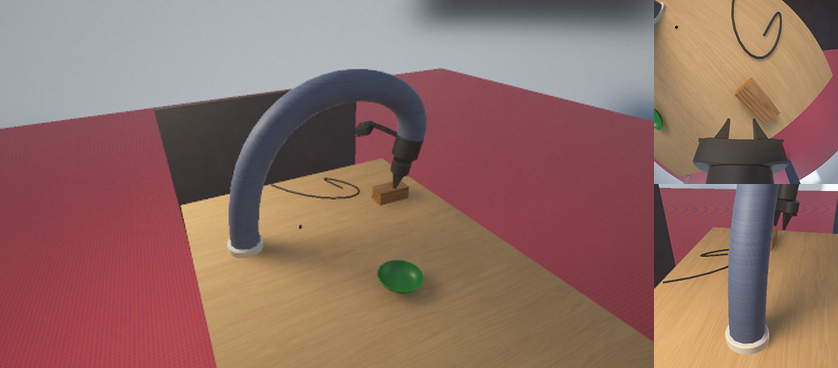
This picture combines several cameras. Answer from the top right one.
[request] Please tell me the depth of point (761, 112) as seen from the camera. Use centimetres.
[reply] It's about 20.0 cm away.
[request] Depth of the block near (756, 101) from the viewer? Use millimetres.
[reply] The camera is 193 mm from the block near (756, 101).
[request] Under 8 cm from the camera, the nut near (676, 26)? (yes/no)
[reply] no
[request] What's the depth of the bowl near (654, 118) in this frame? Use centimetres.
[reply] Approximately 23.5 cm.
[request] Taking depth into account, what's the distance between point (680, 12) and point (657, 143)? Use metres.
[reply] 0.607 m
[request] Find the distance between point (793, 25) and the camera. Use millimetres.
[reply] Somewhere near 191 mm.
